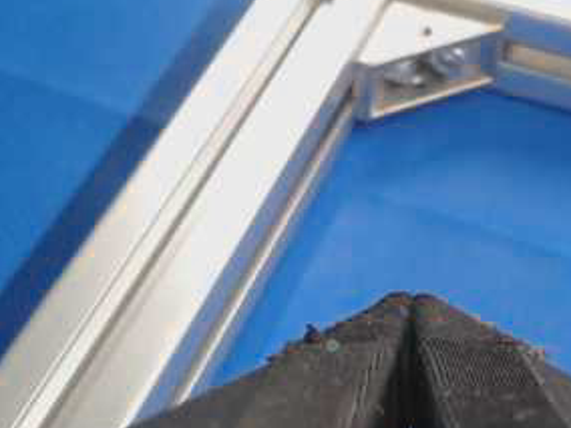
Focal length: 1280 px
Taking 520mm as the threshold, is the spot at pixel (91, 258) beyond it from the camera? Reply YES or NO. NO
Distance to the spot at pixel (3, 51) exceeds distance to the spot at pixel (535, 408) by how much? roughly 213mm
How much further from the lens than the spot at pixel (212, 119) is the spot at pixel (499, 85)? roughly 46mm
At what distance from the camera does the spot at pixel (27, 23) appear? roughly 312mm
